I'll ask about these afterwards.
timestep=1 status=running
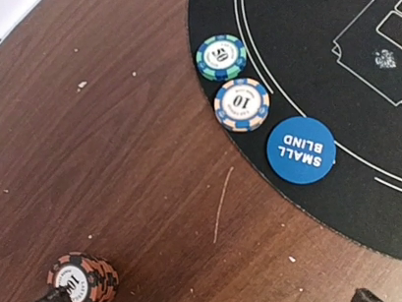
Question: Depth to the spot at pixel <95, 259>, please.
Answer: 21.5 centimetres

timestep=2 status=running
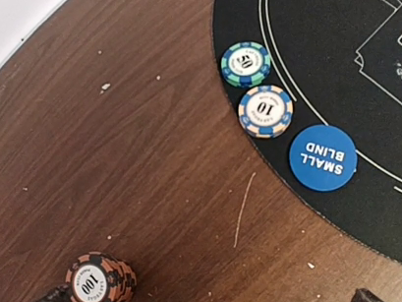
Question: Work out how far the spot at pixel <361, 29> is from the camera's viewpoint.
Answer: 25.1 centimetres

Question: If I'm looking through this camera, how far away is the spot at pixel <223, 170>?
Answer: 24.5 centimetres

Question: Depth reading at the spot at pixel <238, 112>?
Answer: 25.3 centimetres

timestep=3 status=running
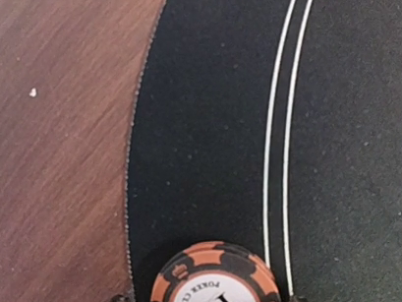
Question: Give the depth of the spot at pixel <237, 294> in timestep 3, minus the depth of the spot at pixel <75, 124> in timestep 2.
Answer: -21.1 centimetres

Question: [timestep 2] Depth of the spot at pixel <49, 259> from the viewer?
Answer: 25.8 centimetres

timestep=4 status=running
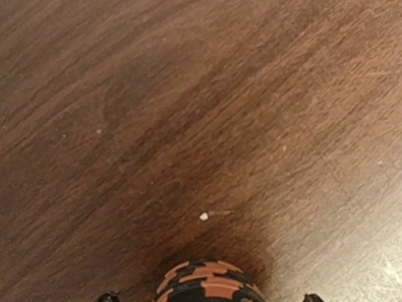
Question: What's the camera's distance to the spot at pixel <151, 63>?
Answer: 11.9 centimetres

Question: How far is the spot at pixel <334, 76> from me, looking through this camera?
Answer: 11.7 centimetres

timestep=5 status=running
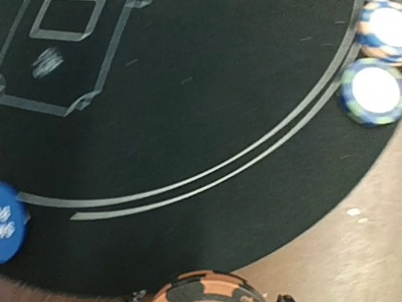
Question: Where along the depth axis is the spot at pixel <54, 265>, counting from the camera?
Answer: 16.9 centimetres

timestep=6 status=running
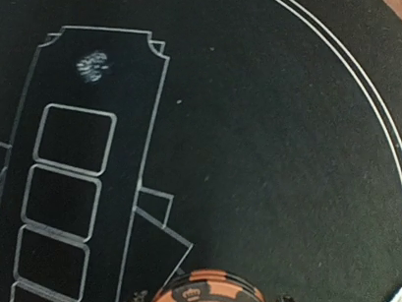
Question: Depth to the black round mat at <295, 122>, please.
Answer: 15.9 centimetres

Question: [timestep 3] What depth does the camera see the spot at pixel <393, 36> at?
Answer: 10.0 centimetres

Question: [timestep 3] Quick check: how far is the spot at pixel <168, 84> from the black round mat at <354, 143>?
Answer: 6.6 centimetres

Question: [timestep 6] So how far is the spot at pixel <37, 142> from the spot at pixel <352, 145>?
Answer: 17.0 centimetres

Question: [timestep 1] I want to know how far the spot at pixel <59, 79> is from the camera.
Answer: 30.9 centimetres

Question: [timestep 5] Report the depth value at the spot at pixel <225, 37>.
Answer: 18.6 centimetres

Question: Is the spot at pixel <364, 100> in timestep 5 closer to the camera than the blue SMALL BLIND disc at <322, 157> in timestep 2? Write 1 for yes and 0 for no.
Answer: 1

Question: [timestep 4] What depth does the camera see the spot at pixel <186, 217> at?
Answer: 11.7 centimetres

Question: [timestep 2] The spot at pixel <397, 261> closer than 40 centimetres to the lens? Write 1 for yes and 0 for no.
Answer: 1

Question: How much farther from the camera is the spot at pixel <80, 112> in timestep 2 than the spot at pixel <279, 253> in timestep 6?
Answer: 15.3 centimetres

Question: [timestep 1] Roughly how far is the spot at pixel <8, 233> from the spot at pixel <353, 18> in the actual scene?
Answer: 36.5 centimetres

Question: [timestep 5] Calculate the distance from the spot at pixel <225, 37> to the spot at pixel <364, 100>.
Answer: 8.7 centimetres

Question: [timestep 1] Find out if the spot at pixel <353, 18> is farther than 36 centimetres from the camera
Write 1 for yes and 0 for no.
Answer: 0

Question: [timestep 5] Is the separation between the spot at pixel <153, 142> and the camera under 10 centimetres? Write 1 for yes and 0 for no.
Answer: 0

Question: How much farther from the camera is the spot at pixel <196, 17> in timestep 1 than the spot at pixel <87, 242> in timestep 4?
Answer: 17.0 centimetres

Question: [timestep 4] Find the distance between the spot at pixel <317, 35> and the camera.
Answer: 11.7 centimetres

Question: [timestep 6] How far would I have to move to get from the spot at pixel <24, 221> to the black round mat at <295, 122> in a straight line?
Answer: 15.8 centimetres

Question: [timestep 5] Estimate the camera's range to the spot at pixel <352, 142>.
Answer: 16.7 centimetres

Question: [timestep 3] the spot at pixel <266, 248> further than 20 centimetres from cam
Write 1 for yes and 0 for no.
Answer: 0

